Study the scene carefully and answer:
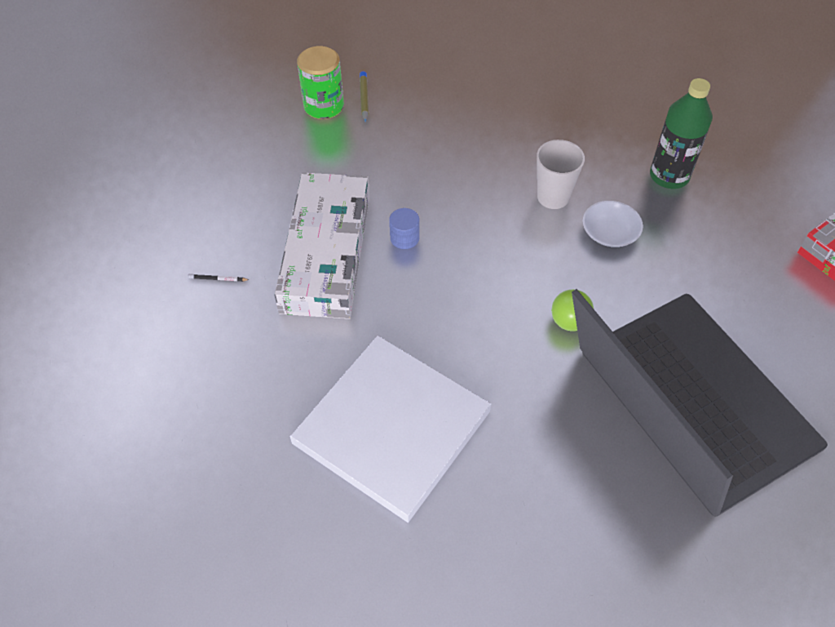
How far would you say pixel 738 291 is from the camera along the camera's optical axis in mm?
1344

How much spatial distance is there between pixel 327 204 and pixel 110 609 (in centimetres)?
67.0

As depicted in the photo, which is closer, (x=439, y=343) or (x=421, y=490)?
(x=421, y=490)

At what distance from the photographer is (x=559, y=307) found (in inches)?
49.98

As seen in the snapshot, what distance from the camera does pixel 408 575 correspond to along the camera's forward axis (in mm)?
1096

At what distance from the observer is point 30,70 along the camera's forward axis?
164.5 cm

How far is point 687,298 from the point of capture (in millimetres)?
1322

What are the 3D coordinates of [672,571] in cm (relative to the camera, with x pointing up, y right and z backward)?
(-32.9, 32.6, -109.7)

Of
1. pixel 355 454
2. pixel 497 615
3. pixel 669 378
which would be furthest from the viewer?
pixel 669 378

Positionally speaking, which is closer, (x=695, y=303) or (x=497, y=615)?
(x=497, y=615)

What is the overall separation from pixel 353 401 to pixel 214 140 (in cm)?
60.7

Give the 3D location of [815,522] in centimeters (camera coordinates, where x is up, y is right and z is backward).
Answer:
(-27.5, 52.5, -113.3)

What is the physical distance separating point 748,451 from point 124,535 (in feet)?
2.781

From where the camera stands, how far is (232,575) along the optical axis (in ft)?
3.601

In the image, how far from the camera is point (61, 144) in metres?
1.534

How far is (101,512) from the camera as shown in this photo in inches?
45.11

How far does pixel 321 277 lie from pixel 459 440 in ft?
1.083
